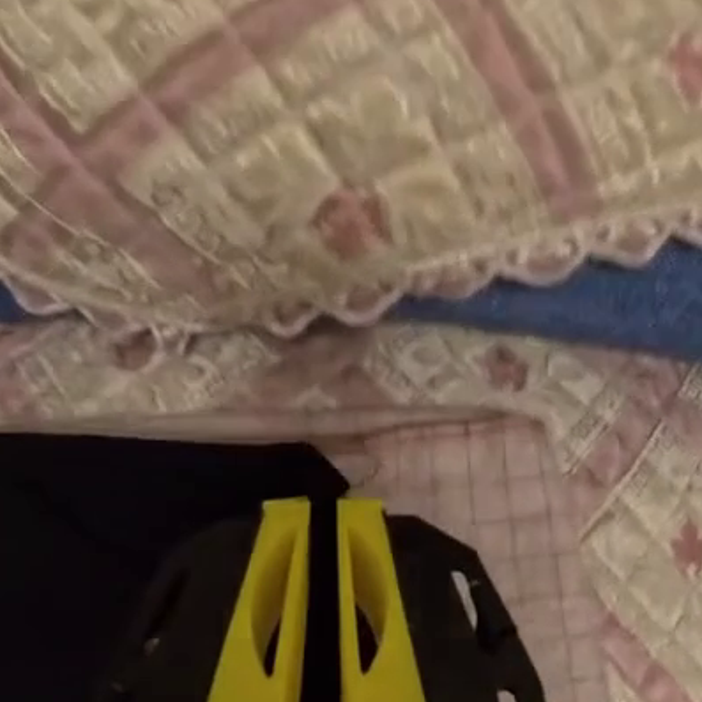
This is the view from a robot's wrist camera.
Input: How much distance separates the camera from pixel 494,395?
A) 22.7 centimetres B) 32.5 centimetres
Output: B
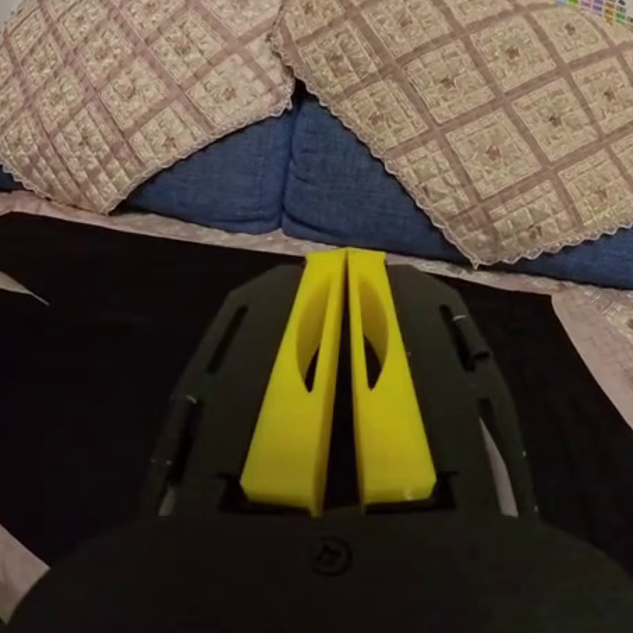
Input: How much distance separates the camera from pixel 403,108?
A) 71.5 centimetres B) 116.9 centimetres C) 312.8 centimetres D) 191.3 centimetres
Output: A
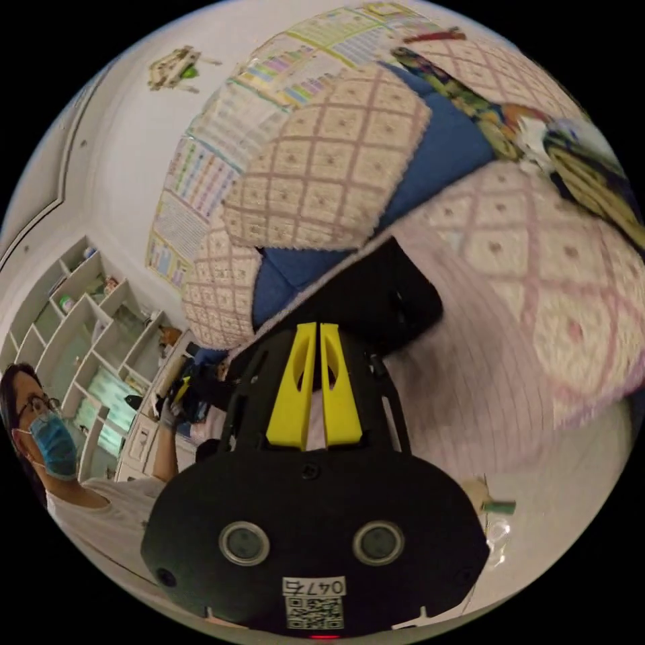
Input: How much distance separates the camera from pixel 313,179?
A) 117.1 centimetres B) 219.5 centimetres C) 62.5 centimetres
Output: C
